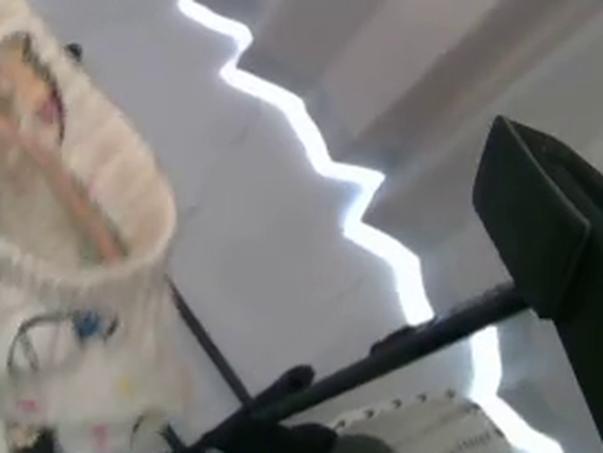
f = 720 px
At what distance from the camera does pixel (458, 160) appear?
I'd estimate 132.2 cm.
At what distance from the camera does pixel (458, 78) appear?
I'd estimate 126.8 cm.
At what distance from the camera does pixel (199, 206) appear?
I'd estimate 130.5 cm.
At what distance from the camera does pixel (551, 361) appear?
I'd estimate 144.4 cm.
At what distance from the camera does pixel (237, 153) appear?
I'd estimate 138.9 cm.
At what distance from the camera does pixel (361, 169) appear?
I'd estimate 148.7 cm.
